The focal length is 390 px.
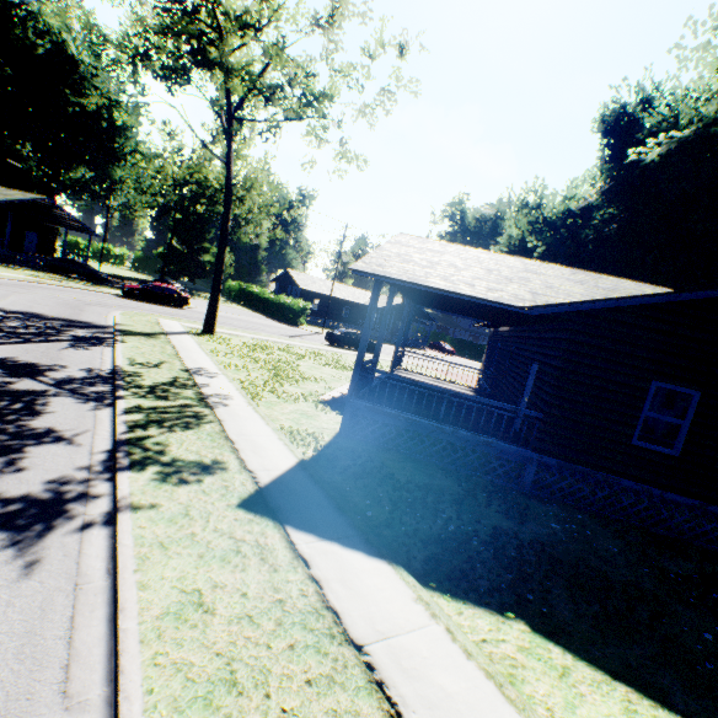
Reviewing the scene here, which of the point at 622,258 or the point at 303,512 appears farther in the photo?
the point at 622,258

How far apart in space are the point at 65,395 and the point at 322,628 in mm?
8384

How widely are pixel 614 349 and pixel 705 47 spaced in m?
20.0

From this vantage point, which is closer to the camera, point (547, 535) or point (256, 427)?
point (547, 535)

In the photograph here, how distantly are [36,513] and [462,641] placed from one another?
5.55m

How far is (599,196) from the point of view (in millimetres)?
22016

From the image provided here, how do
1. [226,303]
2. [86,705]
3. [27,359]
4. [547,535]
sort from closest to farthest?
[86,705], [547,535], [27,359], [226,303]

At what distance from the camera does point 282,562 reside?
511 cm

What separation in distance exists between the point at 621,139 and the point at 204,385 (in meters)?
27.3

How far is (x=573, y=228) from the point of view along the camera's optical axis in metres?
23.4

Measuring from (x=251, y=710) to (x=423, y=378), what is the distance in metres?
16.9

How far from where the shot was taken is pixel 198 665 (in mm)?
3523

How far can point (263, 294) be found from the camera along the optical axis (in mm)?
54567

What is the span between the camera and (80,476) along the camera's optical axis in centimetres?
620

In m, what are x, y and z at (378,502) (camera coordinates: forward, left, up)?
(7.56, -0.37, -2.77)

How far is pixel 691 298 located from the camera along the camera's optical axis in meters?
8.37

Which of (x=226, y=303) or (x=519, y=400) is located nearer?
(x=519, y=400)

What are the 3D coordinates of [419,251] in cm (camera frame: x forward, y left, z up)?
(1284, -200, 351)

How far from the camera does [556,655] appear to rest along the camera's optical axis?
4.72 m

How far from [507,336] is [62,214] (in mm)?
44047

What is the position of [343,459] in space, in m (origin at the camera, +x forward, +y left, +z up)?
(9.33, 0.36, -2.38)

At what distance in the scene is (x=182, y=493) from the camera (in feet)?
20.2

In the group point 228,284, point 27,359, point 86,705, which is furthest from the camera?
point 228,284
